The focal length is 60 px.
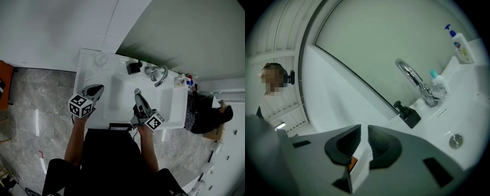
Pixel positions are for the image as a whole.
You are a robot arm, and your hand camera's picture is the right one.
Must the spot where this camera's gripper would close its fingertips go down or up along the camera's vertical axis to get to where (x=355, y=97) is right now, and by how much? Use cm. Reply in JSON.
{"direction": "up", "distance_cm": 5.5}

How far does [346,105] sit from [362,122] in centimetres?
20.3

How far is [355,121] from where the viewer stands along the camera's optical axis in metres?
0.512

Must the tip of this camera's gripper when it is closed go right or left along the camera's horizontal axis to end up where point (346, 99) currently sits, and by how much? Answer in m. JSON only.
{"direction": "left", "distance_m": 0.161}

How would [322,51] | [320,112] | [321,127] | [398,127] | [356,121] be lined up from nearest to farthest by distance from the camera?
[398,127]
[356,121]
[322,51]
[320,112]
[321,127]

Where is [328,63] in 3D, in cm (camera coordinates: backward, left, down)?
(-43.0, 34.9, -30.8)

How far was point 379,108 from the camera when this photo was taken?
392 mm

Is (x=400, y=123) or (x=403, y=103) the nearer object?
(x=400, y=123)

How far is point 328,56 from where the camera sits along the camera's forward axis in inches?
21.28

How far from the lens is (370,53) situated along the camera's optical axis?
42.4cm

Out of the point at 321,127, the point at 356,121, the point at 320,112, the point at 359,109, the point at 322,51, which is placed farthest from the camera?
the point at 321,127

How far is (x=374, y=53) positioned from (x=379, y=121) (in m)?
0.538

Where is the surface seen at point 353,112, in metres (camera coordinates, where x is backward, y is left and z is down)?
(-0.486, 0.112, 0.137)

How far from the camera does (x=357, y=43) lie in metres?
0.429

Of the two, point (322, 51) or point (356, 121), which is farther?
point (322, 51)

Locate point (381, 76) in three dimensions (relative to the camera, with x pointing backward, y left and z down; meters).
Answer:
(-0.457, -0.128, -0.174)

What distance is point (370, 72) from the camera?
0.486m

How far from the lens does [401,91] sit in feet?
1.419

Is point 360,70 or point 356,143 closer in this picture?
point 356,143

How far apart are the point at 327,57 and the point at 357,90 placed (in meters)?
0.582

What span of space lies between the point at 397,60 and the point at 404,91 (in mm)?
377

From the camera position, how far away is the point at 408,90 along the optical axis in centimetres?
40.6

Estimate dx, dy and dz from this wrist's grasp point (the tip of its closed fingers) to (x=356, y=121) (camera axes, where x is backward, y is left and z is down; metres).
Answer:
(-0.403, 0.088, 0.172)

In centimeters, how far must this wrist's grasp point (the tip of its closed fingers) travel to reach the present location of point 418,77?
14.5

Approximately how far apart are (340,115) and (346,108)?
0.183 m

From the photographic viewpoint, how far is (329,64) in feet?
1.407

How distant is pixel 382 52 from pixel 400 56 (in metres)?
0.151
